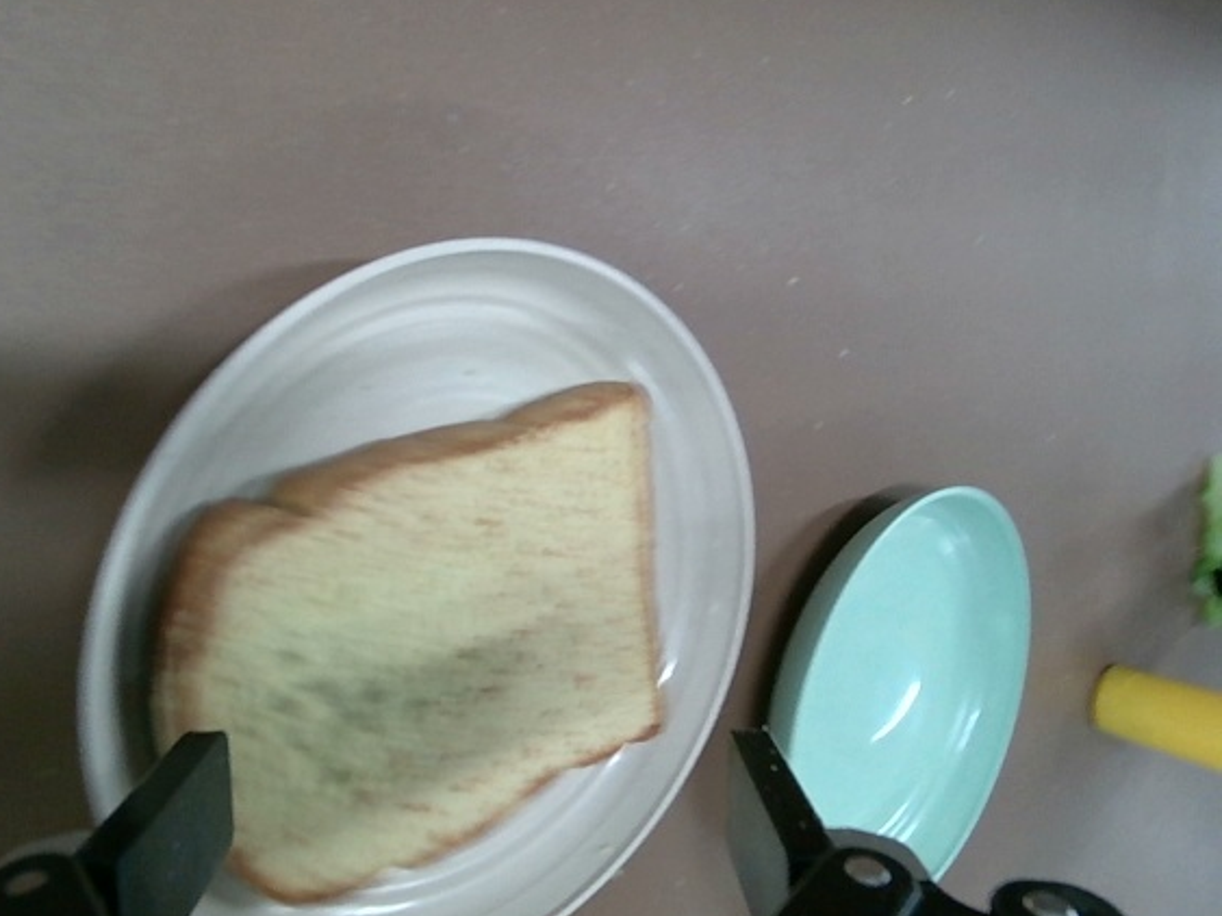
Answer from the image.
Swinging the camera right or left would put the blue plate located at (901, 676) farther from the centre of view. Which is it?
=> left
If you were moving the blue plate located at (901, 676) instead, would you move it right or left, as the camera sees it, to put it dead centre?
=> left
